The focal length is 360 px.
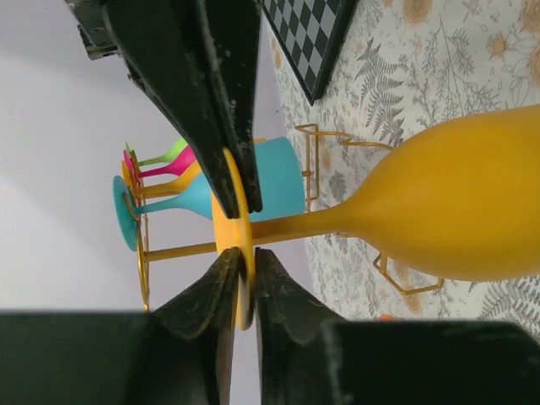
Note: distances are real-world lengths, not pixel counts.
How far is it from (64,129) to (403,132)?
656mm

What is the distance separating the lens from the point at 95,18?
0.12 m

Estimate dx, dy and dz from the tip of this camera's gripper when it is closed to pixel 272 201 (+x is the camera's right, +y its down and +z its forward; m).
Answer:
(0.010, -0.021, 0.181)

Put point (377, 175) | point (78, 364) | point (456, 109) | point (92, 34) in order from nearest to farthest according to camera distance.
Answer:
1. point (78, 364)
2. point (92, 34)
3. point (377, 175)
4. point (456, 109)

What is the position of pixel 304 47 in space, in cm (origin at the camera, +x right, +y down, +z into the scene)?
(5.9, -27.0, 63.7)

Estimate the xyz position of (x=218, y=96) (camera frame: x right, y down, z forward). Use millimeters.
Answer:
(-17, -36, 122)

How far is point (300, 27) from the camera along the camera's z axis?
2.077 ft

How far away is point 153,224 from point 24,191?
0.27 meters

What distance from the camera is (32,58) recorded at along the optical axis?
71.9 centimetres

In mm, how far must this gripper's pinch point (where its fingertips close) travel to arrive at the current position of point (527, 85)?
295

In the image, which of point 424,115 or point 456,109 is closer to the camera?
point 456,109

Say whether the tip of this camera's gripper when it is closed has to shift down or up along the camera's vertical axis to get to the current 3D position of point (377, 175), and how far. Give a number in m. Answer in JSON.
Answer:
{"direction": "up", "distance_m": 0.032}

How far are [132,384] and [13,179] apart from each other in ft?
2.77

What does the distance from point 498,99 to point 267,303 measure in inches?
13.43

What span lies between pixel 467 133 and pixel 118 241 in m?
0.73

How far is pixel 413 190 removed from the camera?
5.75 inches

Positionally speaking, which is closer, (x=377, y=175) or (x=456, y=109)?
(x=377, y=175)

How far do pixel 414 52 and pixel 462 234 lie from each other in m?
0.35

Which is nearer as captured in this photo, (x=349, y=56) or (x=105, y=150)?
(x=349, y=56)

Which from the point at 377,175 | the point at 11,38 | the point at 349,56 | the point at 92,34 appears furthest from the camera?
the point at 11,38

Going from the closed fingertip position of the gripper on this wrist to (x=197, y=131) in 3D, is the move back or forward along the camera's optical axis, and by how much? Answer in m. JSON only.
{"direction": "back", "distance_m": 0.028}

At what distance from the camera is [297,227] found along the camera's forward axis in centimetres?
14.7

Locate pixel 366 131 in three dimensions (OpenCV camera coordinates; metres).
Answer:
(0.140, -0.104, 0.535)

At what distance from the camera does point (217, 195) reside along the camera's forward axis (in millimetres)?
129

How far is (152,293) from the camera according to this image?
769 mm

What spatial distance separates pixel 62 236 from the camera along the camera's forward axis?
72.5 cm

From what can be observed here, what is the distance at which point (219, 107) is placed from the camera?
123mm
